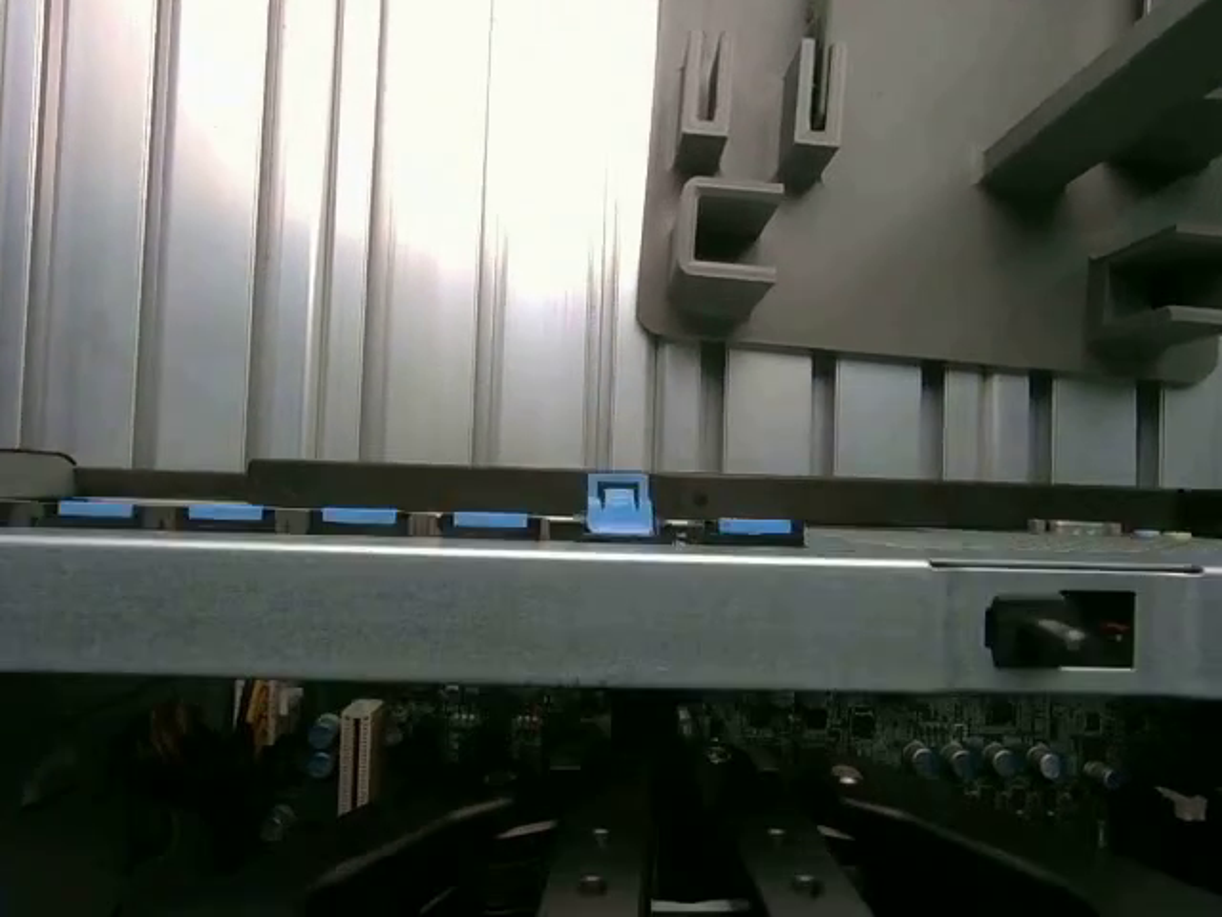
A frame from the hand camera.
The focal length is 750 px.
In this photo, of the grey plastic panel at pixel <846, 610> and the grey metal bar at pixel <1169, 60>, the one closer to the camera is the grey plastic panel.
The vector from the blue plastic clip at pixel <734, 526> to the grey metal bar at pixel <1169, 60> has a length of 186 mm.
